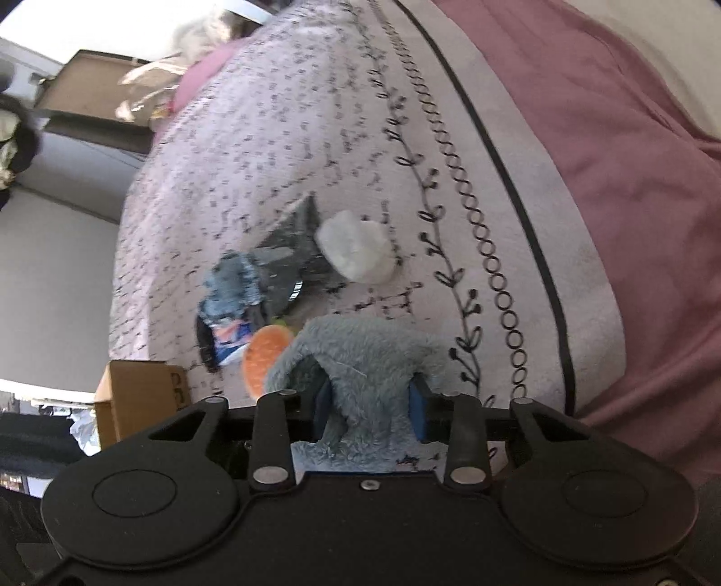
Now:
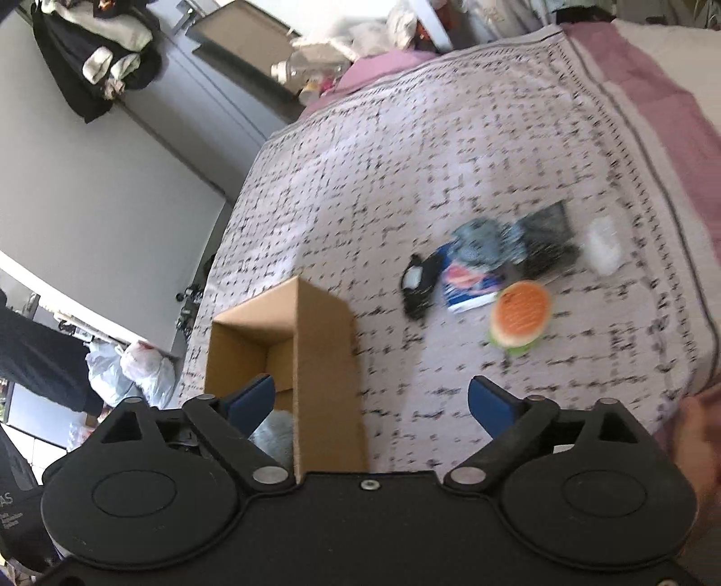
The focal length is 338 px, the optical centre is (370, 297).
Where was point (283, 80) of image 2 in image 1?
[129, 118]
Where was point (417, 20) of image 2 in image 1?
[229, 11]
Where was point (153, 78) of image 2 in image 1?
[34, 154]
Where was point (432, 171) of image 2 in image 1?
[216, 193]
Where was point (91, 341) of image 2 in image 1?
[71, 413]
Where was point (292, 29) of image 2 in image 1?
[135, 59]
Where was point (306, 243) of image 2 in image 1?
[151, 299]
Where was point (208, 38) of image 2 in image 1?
[52, 110]
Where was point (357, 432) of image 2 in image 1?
hidden
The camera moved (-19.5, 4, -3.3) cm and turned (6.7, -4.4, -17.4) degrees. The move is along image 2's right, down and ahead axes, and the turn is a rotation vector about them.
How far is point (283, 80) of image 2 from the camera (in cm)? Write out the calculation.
Same point in image 1: (129, 118)
Lens distortion: too large to triangulate
Estimated depth ≈ 78.9 cm
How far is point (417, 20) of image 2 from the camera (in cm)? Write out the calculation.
Same point in image 1: (229, 11)
Lens distortion: too large to triangulate
Estimated depth ≈ 63.8 cm
